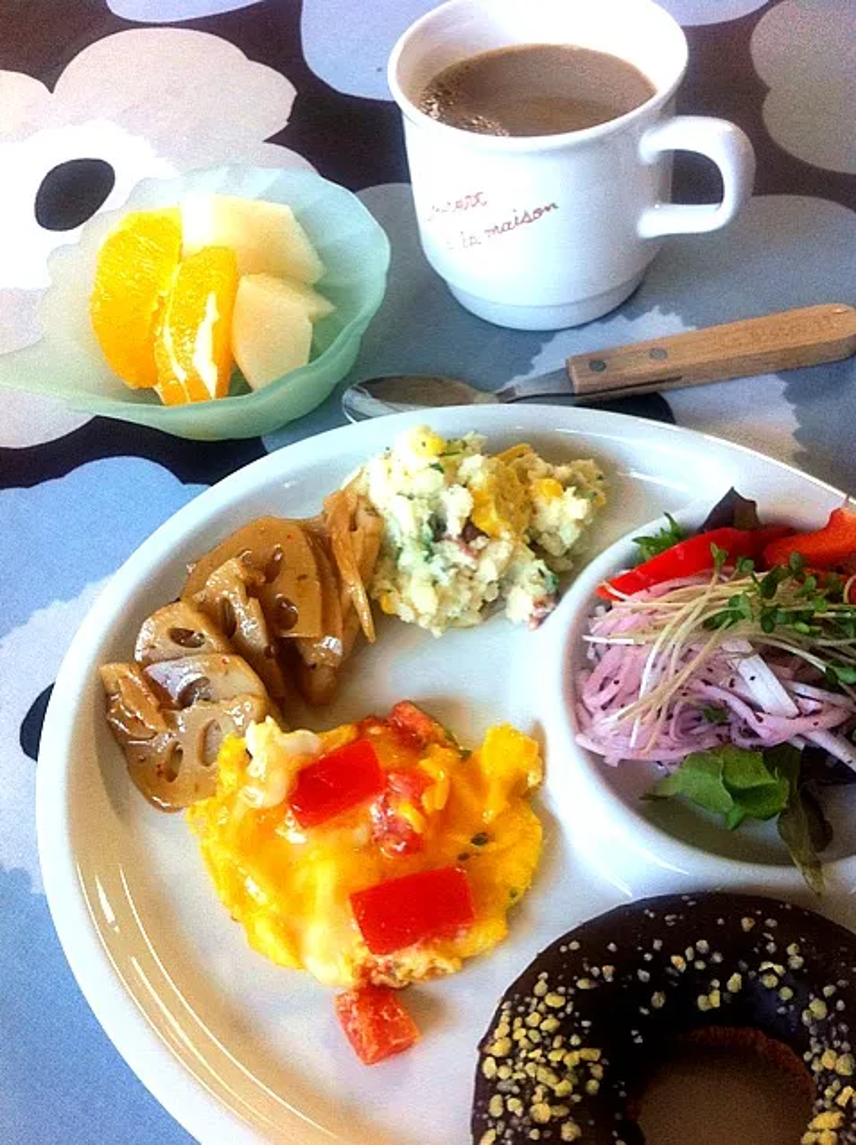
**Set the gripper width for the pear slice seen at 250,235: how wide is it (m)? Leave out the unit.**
0.021

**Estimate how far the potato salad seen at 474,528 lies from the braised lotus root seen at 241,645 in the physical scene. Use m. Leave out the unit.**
0.064

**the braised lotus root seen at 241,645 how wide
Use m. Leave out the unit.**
0.044

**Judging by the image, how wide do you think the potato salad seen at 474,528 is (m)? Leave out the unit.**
0.053

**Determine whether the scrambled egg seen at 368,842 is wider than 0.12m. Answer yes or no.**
No

